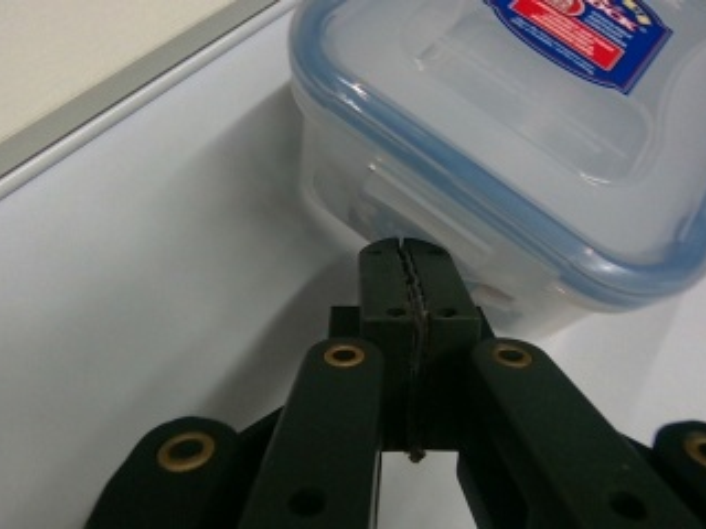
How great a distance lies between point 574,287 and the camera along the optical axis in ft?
0.288

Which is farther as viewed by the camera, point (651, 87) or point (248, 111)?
point (248, 111)

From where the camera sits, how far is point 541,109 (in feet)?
0.313

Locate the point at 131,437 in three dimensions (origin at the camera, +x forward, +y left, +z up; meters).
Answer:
(0.104, 0.048, -0.038)

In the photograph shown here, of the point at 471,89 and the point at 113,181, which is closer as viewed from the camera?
the point at 471,89

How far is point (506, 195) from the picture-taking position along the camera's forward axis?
8.7cm

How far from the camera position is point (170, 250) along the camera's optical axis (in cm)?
12.4

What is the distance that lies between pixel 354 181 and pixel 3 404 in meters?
0.090

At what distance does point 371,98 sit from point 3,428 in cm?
10.3

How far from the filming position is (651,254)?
0.278 ft

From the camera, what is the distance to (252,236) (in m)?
0.129

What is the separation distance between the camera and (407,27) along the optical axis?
100mm

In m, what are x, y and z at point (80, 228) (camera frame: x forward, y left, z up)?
(0.123, 0.070, 0.009)

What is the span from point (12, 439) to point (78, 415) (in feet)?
0.043

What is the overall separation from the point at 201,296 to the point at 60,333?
1.28 inches

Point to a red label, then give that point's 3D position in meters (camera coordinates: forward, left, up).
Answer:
(570, 36), at (0.105, -0.048, 0.051)

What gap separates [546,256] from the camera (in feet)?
0.286
